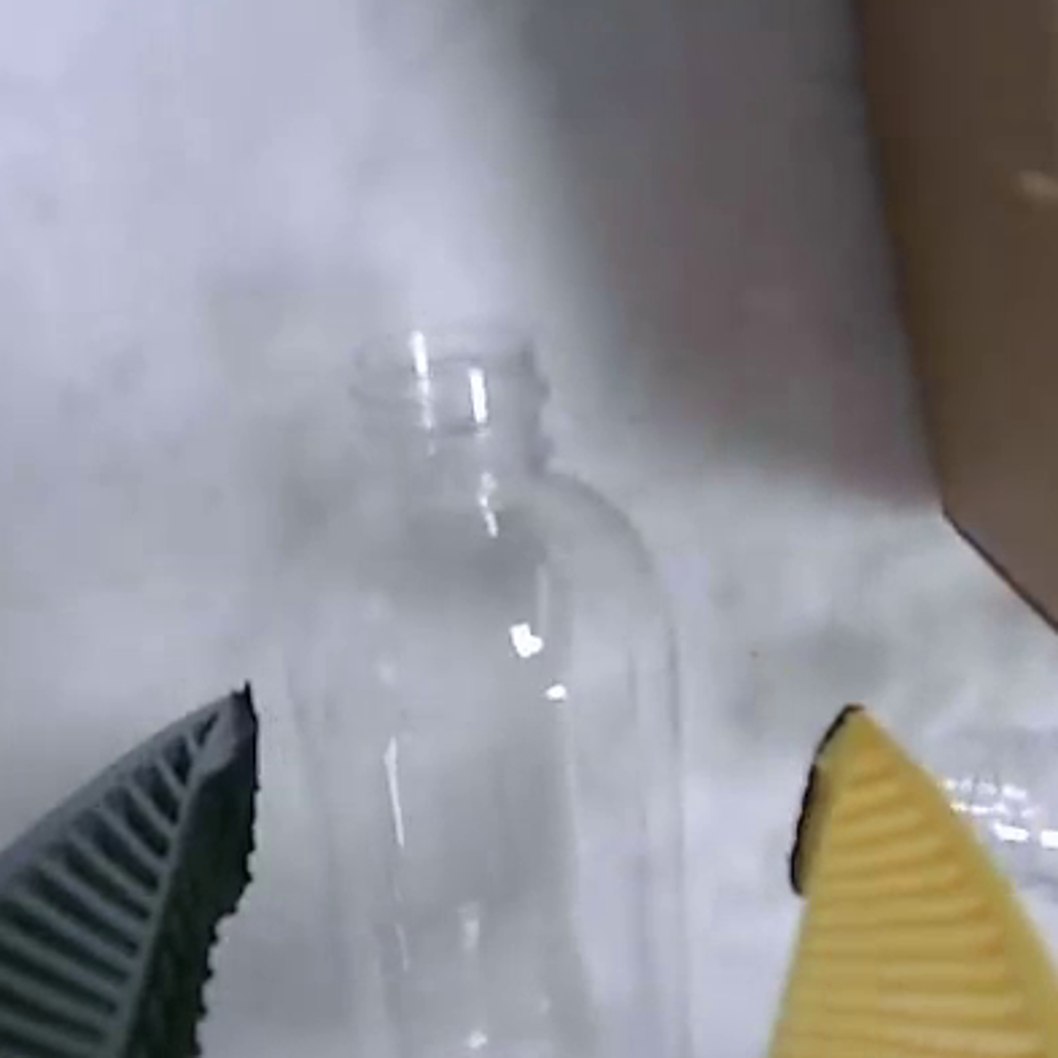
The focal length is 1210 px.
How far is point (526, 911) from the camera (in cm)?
17.1
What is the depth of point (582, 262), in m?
0.141
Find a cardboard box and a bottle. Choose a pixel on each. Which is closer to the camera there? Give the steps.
Cardboard box: pixel (1037, 36), depth ~ 9.1 cm
Bottle: pixel (480, 650), depth ~ 15.7 cm
Comparison: 9.1 < 15.7
Closer to the camera: cardboard box
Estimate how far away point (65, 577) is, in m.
0.155
